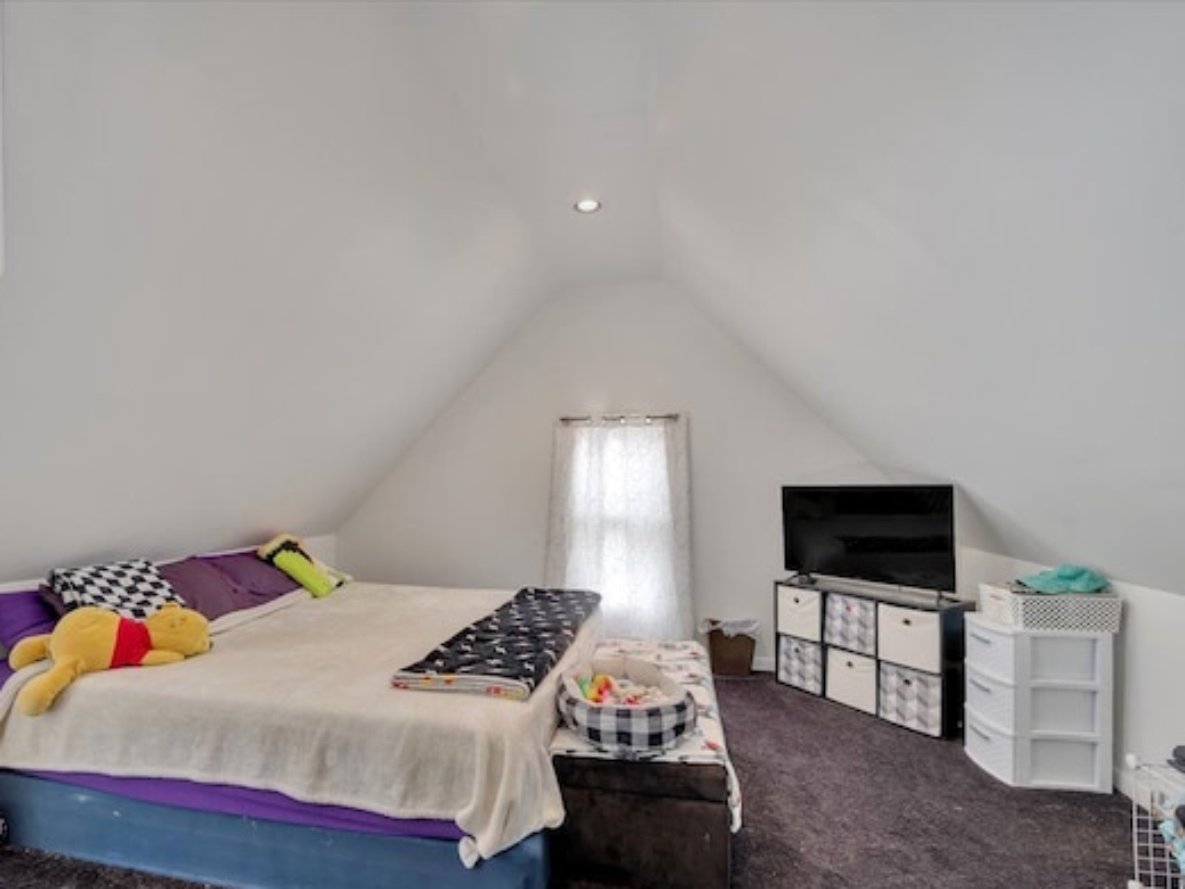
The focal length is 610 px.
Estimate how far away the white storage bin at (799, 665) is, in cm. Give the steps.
Edge pixels: (799, 639), (799, 690)
Physical size ≈ 30.8 cm
Apparent size = 690 - 639 = 51 px
Distance from the camera = focal length × physical size / apparent size = 610 × 30.8 / 51 = 368.4 cm
